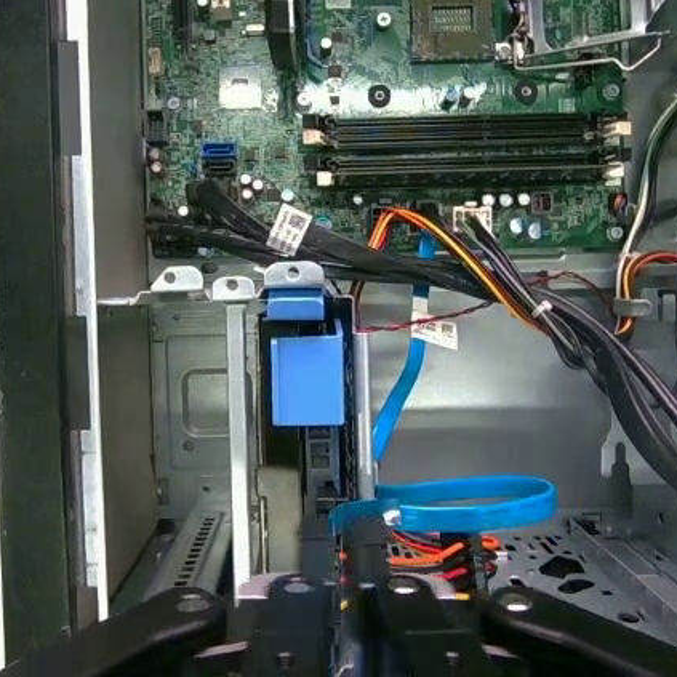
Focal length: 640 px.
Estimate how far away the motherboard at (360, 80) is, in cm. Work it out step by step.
Actual size ≈ 24.4 cm
Endpoints: (148, 80), (621, 80)
Size in pixels = 621 - 148 = 473 px
Depth = focal length × actual size / size in pixels = 640 × 24.4 / 473 = 33.0 cm
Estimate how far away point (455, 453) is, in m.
0.346
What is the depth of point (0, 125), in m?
0.170
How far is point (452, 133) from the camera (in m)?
0.318
